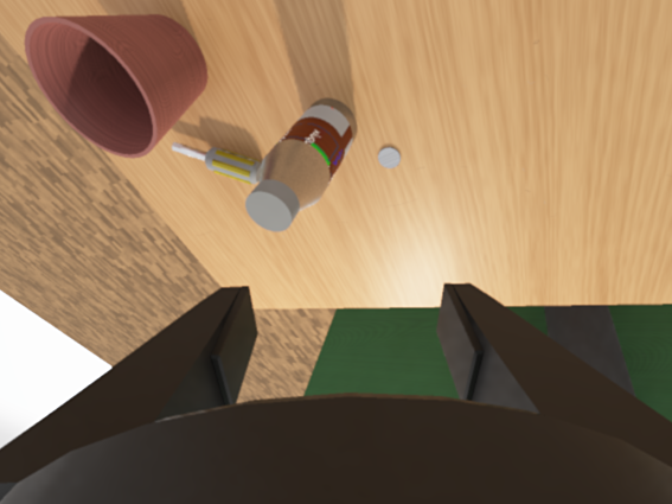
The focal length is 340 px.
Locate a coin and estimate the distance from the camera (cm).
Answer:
[389,157], 28.8 cm

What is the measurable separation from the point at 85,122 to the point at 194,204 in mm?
154

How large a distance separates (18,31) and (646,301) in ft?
2.076

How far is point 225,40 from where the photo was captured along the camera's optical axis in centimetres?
26.8

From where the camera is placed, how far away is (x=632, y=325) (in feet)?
1.789

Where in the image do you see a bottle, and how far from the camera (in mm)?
(301,164), 213 mm

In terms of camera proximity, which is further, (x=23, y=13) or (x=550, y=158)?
(x=23, y=13)

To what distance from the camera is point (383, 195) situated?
31.9 cm

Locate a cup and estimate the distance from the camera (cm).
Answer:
[107, 85], 27.9 cm

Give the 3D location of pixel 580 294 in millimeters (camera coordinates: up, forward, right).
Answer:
(-43, 327, 245)

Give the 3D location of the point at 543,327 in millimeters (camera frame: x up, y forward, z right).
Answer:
(-140, 604, 383)

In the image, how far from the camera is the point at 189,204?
41.7cm

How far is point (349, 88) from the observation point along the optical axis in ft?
0.859

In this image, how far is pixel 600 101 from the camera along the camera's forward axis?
21.5 centimetres

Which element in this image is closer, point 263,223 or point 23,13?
point 263,223

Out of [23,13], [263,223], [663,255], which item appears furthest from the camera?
[23,13]

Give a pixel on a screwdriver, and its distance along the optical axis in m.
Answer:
(225,163), 0.326 m

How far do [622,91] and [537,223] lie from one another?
0.367ft

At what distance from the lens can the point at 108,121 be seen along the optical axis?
27.7cm

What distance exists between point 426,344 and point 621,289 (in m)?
0.409

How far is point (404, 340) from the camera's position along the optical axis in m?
0.704
